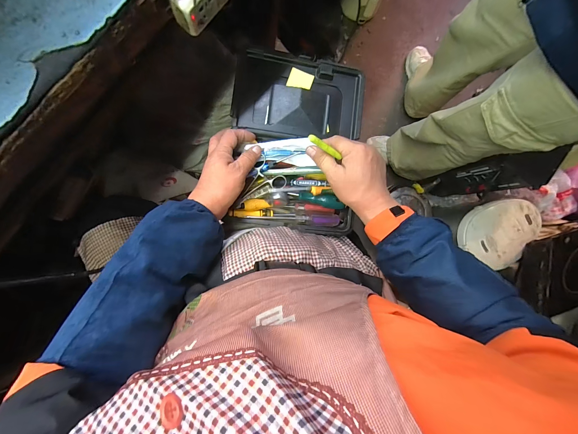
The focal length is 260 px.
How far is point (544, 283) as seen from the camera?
81.4 centimetres

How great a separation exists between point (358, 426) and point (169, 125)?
0.868 meters

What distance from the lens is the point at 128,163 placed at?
2.869ft

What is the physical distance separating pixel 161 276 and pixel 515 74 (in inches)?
26.30

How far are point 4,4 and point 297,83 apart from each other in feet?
1.244

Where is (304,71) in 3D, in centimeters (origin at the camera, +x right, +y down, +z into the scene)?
(3.0, -27.8, 49.2)

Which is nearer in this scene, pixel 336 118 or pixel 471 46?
pixel 336 118

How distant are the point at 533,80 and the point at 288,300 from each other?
1.771 ft

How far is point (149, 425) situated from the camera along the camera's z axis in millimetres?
142

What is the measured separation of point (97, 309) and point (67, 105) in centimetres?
21.9

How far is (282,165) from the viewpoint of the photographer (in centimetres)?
44.1

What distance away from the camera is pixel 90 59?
0.256 meters

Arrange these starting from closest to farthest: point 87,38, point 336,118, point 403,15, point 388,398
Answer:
point 388,398 < point 87,38 < point 336,118 < point 403,15

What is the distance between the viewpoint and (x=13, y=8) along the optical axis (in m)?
0.238

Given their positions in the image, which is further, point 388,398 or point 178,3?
point 178,3

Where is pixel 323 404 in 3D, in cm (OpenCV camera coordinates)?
(1.9, 10.4, 14.3)

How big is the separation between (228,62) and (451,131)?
628 millimetres

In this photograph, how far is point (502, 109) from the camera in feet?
1.611

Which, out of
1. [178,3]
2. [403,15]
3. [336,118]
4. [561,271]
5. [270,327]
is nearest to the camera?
[270,327]

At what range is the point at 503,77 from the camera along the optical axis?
50.9 centimetres

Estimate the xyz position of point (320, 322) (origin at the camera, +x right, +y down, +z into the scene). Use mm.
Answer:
(25, 81, 199)

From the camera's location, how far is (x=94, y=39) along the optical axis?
0.810 ft

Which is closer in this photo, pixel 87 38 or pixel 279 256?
pixel 87 38
